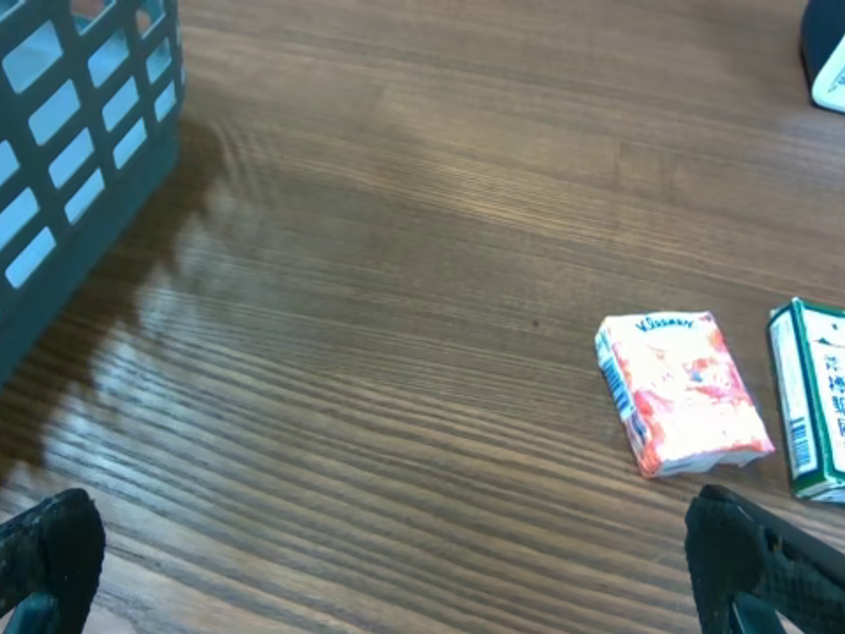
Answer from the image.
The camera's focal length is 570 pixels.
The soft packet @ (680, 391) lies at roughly 246 mm from the camera.
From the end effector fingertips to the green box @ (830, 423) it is 244 mm.
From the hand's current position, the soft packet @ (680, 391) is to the right.
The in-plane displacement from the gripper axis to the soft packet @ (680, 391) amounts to 123 mm right and 65 mm down.
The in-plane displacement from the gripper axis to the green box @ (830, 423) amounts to 190 mm right and 78 mm down.
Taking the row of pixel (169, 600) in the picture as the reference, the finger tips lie above it.
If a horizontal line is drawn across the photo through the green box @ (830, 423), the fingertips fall below it.
